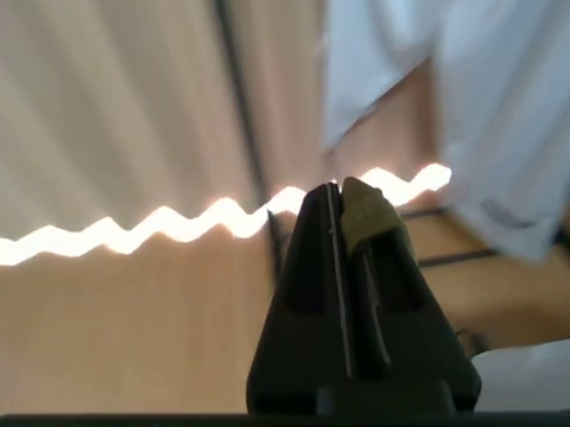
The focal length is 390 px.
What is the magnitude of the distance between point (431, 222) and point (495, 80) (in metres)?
0.486

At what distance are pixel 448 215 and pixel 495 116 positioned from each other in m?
0.423

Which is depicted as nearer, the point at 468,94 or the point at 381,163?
the point at 468,94

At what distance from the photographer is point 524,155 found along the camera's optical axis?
0.639 meters

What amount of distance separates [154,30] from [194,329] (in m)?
0.640

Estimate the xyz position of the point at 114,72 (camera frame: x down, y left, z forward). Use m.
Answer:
(-0.279, 0.337, 0.784)

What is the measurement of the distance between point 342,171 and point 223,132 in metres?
0.330

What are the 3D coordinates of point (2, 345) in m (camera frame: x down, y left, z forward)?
(0.322, 0.682, 0.972)

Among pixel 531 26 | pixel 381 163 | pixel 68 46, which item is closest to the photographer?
pixel 531 26

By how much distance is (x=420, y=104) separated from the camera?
86.1 centimetres

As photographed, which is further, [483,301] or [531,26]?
[483,301]

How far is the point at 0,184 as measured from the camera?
3.172ft

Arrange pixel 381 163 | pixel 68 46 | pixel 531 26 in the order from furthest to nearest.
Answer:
pixel 381 163, pixel 68 46, pixel 531 26

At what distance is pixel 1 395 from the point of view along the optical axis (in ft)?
2.909

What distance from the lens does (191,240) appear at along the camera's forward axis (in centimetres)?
109.5

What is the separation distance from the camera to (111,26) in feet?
2.359

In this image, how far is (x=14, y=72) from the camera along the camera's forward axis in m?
0.763

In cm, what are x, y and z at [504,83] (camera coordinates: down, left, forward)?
(-20.8, -34.9, 59.2)

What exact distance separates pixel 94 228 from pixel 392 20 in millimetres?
932

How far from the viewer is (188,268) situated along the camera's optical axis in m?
1.039

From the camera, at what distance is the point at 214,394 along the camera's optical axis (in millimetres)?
821

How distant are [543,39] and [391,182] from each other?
22.77 inches

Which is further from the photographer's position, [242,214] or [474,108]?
[242,214]
